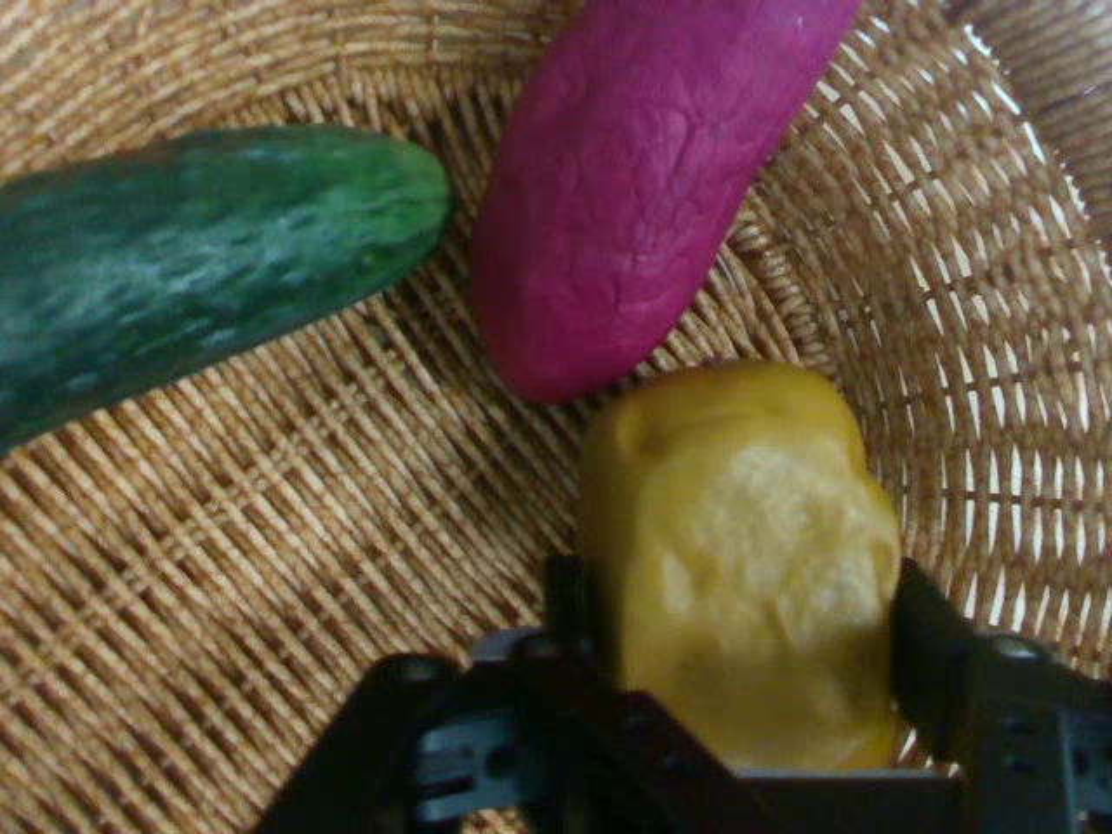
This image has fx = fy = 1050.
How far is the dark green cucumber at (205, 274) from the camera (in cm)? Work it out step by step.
True size: about 3.7 cm
Edges: (149, 146), (239, 351)
Size in the image = sqrt((239 - 149)^2 + (351 - 146)^2) = 224 px
Depth = focal length * true size / size in the image = 1050 * 3.7 / 224 = 17.3 cm
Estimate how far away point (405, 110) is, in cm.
22.5
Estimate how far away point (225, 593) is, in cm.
21.1
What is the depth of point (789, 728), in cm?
15.9
